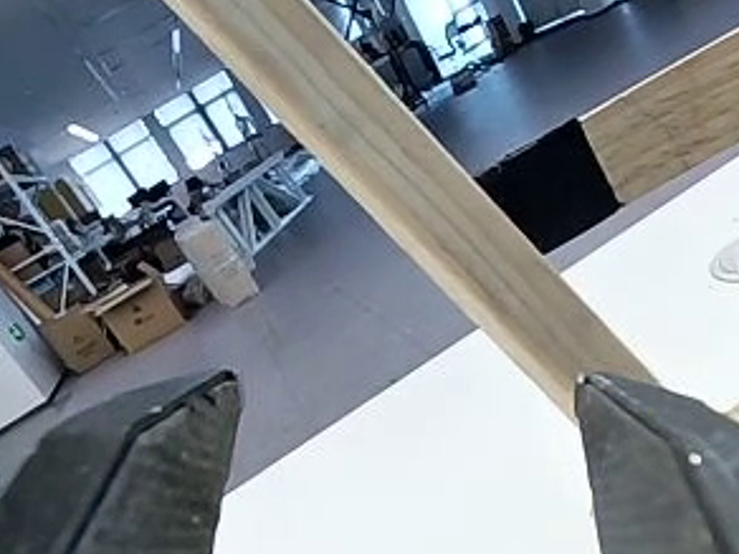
> Between point column 120, row 426 and point column 515, row 244, what's closest to the camera?
point column 120, row 426
> How far does the camera sit from point column 335, row 461?
about 433 mm
> Distance from point column 120, row 426 to point column 659, row 104?
about 154 mm
> Point column 130, row 524 and point column 659, row 104: how much farther off is the second one?
about 116 mm
> need distance point column 515, row 244 to point column 130, row 524
about 117 mm
> From the camera, how far is point column 115, row 481?
about 69 mm
